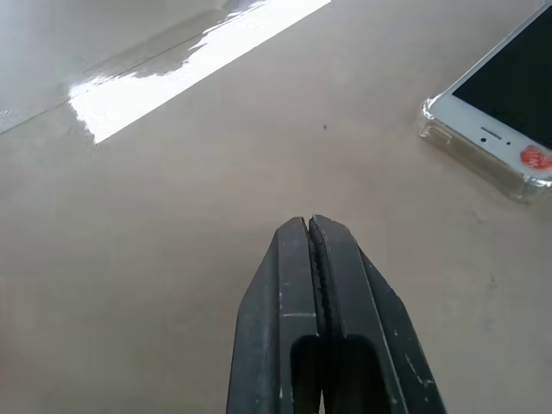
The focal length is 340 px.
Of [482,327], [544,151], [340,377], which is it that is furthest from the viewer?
[544,151]

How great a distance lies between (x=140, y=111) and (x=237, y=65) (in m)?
0.052

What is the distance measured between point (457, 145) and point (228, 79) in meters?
0.106

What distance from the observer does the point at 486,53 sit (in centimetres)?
17.4

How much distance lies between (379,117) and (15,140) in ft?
0.509

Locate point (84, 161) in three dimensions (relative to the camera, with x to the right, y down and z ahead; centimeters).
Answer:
(-7.4, -1.8, 13.1)

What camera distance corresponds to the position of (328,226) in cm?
8.1

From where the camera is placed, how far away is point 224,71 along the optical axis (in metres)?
0.162

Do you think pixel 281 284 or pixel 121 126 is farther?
pixel 121 126

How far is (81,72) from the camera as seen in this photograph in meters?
0.160

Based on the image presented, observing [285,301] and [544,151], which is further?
[544,151]

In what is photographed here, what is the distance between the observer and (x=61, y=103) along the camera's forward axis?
149 millimetres

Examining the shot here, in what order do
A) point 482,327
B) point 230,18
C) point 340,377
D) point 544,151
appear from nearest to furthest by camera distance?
point 340,377
point 482,327
point 544,151
point 230,18

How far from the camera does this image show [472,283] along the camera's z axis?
11.4cm

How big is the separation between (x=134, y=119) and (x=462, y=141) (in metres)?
0.138

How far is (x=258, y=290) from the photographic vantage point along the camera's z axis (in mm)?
67

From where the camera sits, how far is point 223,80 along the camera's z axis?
0.520 ft

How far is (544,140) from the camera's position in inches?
5.37

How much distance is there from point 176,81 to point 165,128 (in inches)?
1.21

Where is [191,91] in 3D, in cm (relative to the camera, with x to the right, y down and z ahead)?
(-3.9, -5.3, 15.4)

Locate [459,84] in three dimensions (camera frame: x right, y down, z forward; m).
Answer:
(0.084, -0.058, 0.155)

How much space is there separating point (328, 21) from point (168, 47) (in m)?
0.089

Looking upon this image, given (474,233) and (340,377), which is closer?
(340,377)
